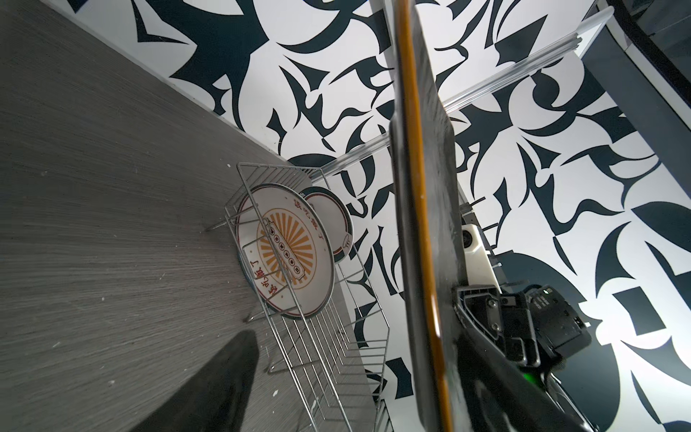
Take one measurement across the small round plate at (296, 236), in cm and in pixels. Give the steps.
True size ≈ 19.4 cm
Edge pixels: (263, 184), (309, 316)
Apparent size = √((309 - 263)² + (316 - 184)²) = 140 px
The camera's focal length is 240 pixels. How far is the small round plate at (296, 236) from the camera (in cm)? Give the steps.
Depth = focal length × true size / apparent size = 240 × 19.4 / 140 = 33.3 cm
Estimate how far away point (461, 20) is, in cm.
55.0
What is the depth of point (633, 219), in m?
0.623
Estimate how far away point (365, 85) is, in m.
0.636
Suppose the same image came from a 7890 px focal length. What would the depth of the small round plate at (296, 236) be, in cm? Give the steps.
Depth = focal length × true size / apparent size = 7890 × 19.4 / 140 = 1093.3 cm
